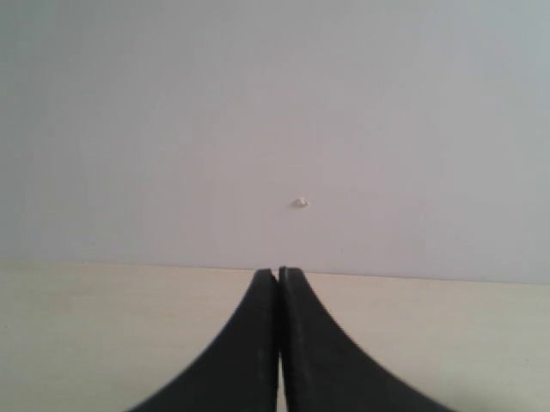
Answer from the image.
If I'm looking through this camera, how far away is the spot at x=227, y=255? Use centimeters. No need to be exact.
70 cm
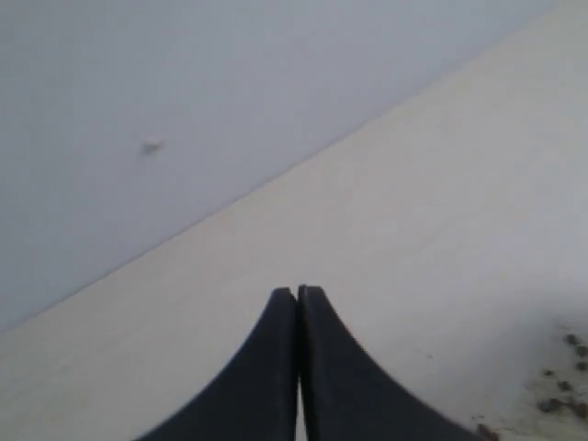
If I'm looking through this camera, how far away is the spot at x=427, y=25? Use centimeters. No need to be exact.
56 cm
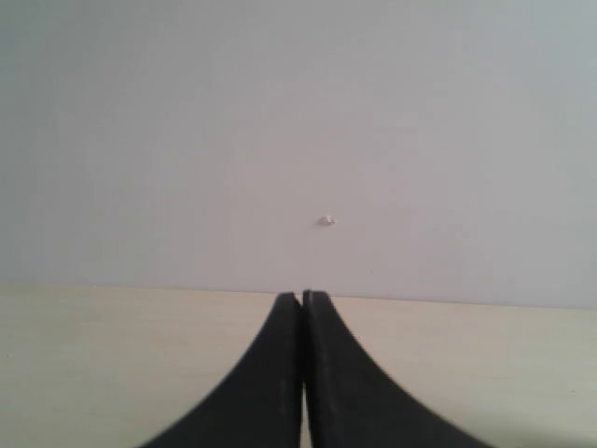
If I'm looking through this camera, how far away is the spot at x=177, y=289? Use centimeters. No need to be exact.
70 cm
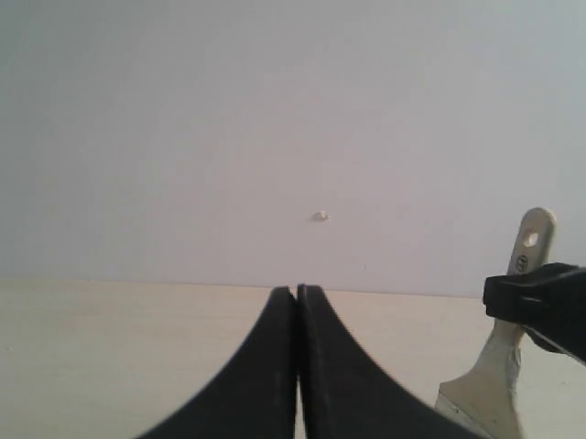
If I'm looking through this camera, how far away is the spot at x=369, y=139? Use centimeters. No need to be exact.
65 cm
